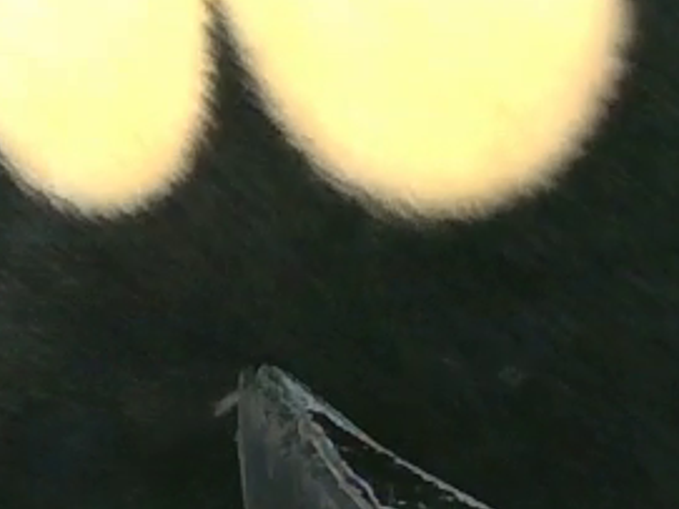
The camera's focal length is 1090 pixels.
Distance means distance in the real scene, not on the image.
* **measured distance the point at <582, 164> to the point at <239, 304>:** 48mm
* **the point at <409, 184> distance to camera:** 144mm
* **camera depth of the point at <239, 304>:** 155mm
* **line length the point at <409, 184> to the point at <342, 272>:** 15mm
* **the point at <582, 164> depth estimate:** 139mm
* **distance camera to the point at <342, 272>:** 150mm
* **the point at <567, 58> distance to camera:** 138mm
